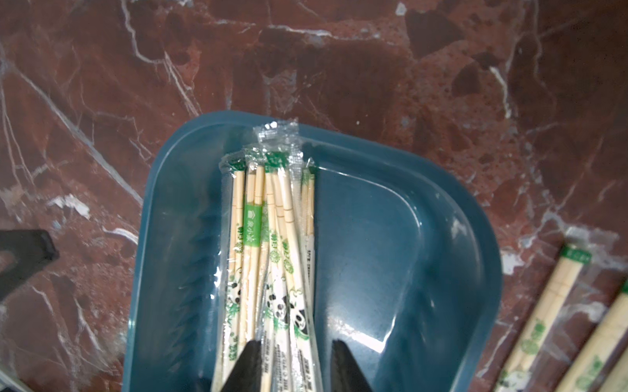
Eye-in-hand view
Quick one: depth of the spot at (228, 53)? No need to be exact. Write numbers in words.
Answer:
one hundred eighty-three millimetres
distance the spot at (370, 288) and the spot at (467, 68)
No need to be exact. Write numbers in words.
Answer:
one hundred thirty-six millimetres
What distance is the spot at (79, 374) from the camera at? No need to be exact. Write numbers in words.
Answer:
two hundred fifty-seven millimetres
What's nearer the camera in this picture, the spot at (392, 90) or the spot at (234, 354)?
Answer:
the spot at (392, 90)
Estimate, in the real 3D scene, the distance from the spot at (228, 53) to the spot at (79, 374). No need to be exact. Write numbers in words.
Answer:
three hundred thirty-nine millimetres
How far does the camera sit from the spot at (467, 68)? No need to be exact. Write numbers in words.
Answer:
one hundred fifty-five millimetres
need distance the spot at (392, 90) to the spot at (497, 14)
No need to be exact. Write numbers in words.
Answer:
sixty-one millimetres
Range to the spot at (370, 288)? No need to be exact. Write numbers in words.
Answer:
one hundred seventy-nine millimetres
